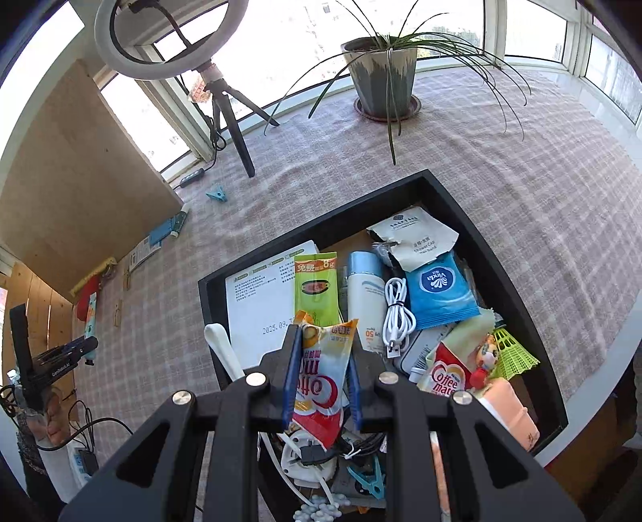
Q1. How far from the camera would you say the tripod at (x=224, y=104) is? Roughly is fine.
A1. 31 cm

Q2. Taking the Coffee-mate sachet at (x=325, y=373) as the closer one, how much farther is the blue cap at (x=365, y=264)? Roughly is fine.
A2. 14 cm

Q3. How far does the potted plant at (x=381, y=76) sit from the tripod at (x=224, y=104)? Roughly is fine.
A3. 25 cm

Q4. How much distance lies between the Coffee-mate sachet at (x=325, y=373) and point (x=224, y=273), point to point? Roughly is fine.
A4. 22 cm

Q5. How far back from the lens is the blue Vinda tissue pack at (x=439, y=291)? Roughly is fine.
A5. 21 cm

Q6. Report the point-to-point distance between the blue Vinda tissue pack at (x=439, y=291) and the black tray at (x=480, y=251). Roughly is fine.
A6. 6 cm

